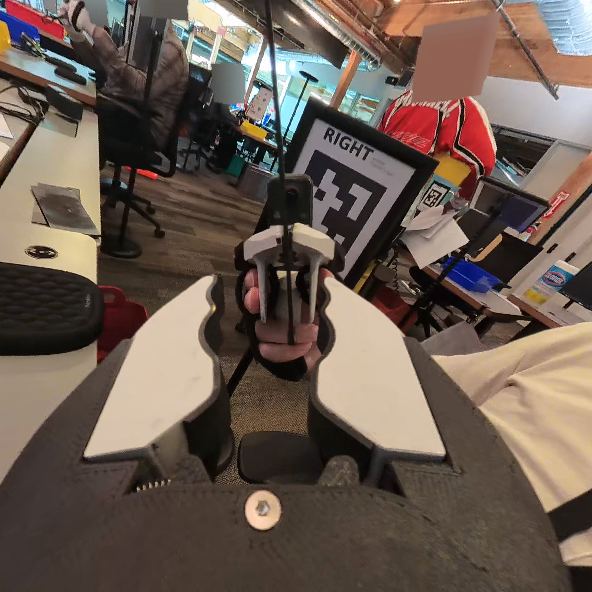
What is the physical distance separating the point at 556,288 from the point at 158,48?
203.6 cm

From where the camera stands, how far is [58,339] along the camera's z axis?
0.869ft

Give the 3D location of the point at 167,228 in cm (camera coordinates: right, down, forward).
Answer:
(-98.8, -50.7, 222.1)

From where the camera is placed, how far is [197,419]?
6.6 cm

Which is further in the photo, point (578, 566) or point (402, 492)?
point (578, 566)

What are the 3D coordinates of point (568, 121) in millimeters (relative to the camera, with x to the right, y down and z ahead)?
(3836, -2462, 4667)

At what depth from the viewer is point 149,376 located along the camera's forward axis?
7.5cm

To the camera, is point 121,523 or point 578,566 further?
point 578,566

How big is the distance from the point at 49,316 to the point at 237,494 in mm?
325

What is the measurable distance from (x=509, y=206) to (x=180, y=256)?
1758mm

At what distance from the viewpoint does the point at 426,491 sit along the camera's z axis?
0.058 m

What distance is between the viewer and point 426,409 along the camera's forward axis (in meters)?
0.073

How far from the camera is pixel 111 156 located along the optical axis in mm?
1627

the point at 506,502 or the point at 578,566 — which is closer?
the point at 506,502

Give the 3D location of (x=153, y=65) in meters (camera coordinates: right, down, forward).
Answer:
(-0.647, -1.035, 1.323)

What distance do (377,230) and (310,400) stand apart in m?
0.540

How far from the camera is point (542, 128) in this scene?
4878 millimetres

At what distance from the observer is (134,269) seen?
5.339ft

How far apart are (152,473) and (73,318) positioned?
0.987ft

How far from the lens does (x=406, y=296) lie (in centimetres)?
301.0

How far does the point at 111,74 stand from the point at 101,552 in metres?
1.959
